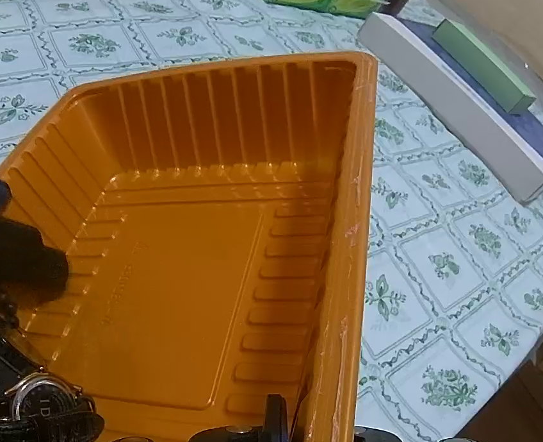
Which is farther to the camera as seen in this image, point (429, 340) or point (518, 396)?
point (518, 396)

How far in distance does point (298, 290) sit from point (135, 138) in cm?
16.7

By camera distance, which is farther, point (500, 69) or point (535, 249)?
point (500, 69)

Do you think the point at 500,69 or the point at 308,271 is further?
the point at 500,69

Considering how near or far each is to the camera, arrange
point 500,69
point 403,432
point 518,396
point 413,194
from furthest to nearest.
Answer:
point 518,396 → point 500,69 → point 413,194 → point 403,432

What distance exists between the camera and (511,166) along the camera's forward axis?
595mm

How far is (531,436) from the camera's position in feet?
3.416

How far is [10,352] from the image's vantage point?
184 millimetres

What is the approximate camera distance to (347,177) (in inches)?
6.60

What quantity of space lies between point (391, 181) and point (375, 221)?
0.075 m

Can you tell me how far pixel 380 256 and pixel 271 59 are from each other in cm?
19.3

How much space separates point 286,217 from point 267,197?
0.077 ft

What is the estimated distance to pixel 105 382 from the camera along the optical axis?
202mm

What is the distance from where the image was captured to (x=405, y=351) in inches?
13.33

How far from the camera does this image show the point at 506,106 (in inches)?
26.90

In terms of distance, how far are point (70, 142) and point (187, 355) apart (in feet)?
0.558

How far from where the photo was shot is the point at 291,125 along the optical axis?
290 mm

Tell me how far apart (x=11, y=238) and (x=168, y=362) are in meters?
0.089

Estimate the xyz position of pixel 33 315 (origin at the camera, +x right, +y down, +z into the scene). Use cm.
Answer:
(-13.0, 4.7, 23.5)

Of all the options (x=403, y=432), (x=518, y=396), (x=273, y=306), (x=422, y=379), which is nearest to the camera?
(x=273, y=306)

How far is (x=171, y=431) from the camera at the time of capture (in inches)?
7.07

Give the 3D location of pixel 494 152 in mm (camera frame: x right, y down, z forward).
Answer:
(302, -102, 607)

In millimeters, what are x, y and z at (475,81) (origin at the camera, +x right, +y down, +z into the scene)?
(322, -234, 703)
